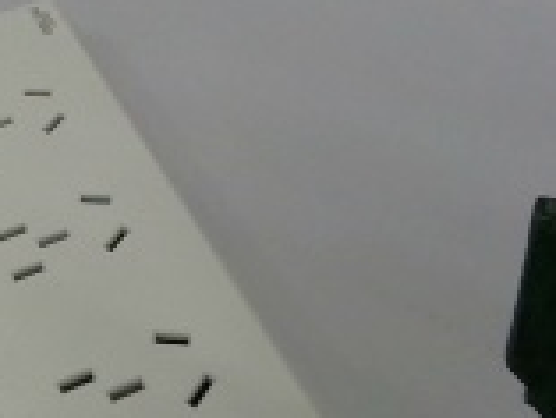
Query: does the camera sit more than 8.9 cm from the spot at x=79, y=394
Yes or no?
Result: Yes
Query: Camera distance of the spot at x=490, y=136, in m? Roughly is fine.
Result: Somewhere near 0.25 m.
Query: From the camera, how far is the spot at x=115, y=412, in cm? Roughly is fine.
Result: Close to 16 cm.
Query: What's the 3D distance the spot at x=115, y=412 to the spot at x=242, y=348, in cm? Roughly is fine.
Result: It comes to 3 cm.
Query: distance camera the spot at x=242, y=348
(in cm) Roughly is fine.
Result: I'd estimate 17 cm.
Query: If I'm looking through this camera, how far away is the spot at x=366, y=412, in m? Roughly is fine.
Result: It's 0.19 m away.
